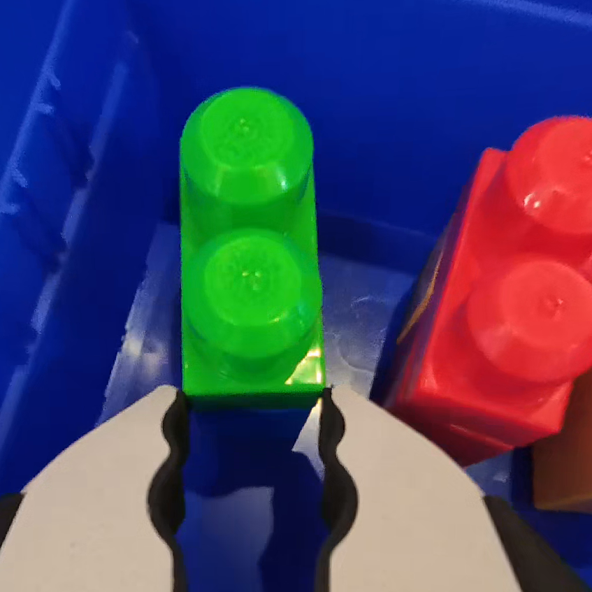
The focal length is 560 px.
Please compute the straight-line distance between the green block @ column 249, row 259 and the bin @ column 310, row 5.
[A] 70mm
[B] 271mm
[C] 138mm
A
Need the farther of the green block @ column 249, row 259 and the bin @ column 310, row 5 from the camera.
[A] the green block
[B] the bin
B
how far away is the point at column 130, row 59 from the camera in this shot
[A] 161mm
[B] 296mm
A
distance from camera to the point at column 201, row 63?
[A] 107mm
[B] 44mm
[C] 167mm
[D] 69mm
C
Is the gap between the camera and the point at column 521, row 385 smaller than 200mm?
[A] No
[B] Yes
B
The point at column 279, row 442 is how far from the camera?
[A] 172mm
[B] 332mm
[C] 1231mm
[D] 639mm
A
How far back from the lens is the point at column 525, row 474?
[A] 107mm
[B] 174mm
B
